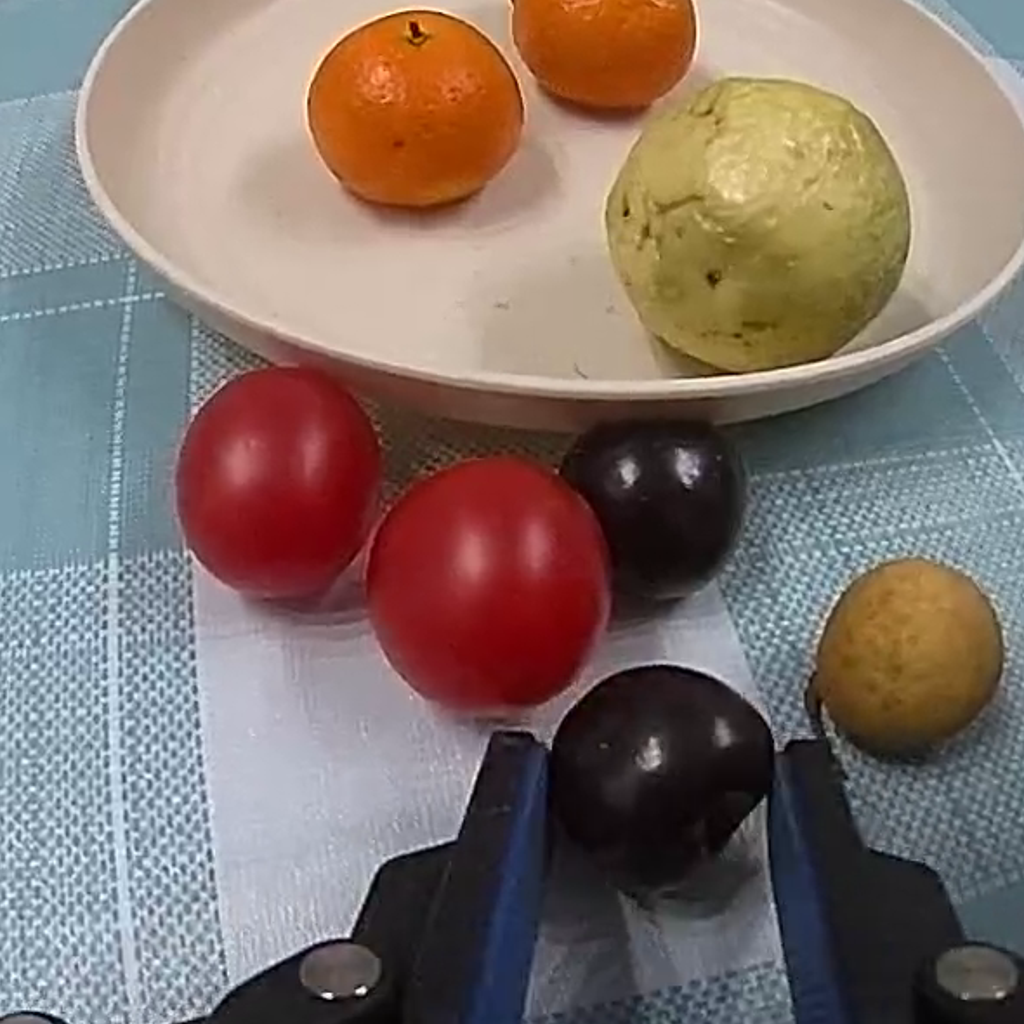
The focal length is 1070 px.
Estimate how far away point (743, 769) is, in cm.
11.8
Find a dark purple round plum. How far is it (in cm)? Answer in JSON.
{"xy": [663, 797], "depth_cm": 11.4}
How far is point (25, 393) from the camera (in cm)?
16.1
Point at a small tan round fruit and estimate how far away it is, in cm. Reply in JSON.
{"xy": [910, 658], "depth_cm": 13.2}
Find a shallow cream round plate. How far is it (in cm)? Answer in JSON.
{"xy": [134, 151], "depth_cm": 18.2}
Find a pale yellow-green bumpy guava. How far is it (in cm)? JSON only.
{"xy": [759, 224], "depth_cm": 14.5}
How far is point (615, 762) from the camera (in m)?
0.116
